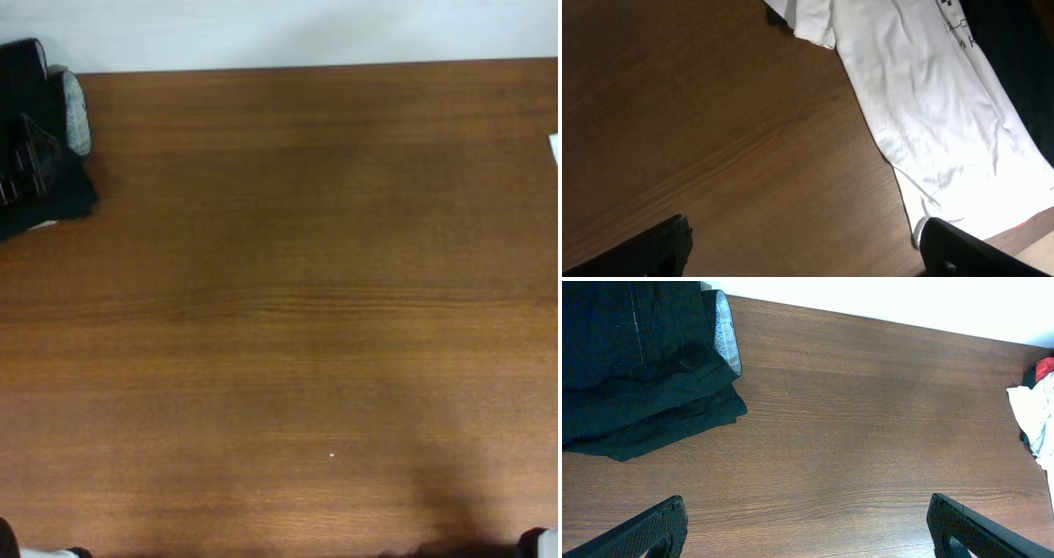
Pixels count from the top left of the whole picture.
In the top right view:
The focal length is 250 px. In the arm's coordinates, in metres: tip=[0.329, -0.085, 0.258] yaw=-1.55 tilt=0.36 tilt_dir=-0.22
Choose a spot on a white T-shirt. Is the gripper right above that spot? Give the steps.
White T-shirt: pixel (924, 100)
Where the gripper would land: (790, 147)
Error right in the image ≈ 0.192 m
Error up in the image ≈ 0.069 m
Image right, in the arm's axes = (cos(yaw), sin(yaw)) = (cos(-1.55), sin(-1.55)) = (0.021, -1.000)
Image up, in the arm's axes = (-sin(yaw), cos(yaw)) = (1.000, 0.021)
Move = error right × image right + error up × image up = 0.192 × (0.021, -1.000) + 0.069 × (1.000, 0.021) = (0.073, -0.191) m
Target = tip + move = (0.329, -0.085) + (0.073, -0.191) = (0.402, -0.276) m
Length of the move = √(0.073² + (-0.191)²) = 0.204 m
Lined up (within 0.02 m)? 0.204 ≥ 0.02, so no
